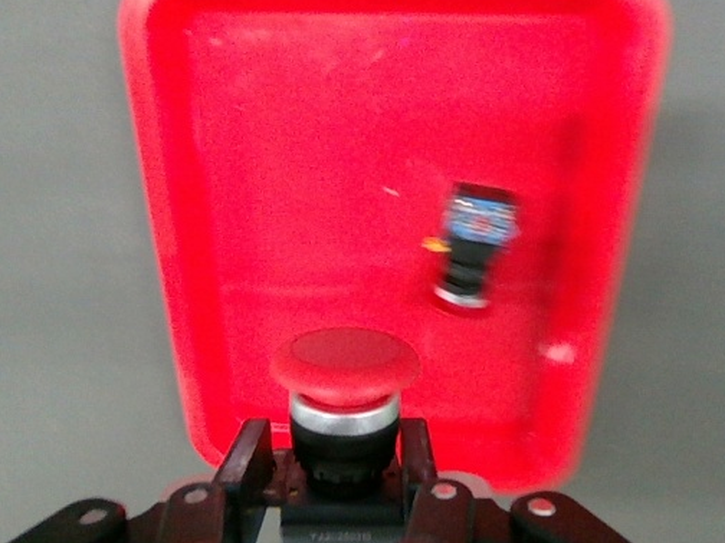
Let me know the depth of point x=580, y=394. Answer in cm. 35.7cm
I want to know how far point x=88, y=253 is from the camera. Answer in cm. 36.5cm
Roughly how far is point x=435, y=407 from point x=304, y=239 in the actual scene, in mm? 154mm
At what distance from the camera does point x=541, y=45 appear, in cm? 28.4cm
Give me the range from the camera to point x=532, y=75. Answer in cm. 29.1cm
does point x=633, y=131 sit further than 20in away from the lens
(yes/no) no
